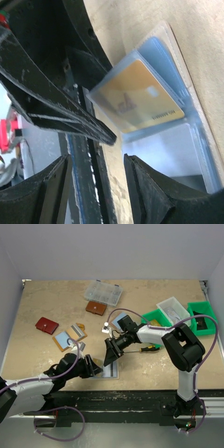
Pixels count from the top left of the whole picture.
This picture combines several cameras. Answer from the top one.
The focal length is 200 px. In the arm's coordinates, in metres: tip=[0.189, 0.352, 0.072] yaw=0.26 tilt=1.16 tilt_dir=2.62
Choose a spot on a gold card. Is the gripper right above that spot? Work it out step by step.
Gold card: pixel (137, 96)
Where the gripper would land: (152, 141)
Error right in the picture ≈ -0.003 m
Error up in the picture ≈ 0.039 m
Picture right, in the arm's axes = (cos(yaw), sin(yaw)) = (cos(0.26), sin(0.26)) = (0.966, 0.257)
Picture up, in the arm's axes = (-sin(yaw), cos(yaw)) = (-0.257, 0.966)
Move = error right × picture right + error up × picture up = -0.003 × (0.966, 0.257) + 0.039 × (-0.257, 0.966) = (-0.013, 0.037) m
Goal = tip + move = (0.189, 0.352) + (-0.013, 0.037) = (0.176, 0.389) m
Distance to move = √((-0.013)² + 0.037²) = 0.039 m
Lined up (within 0.02 m)? 0.039 ≥ 0.02, so no
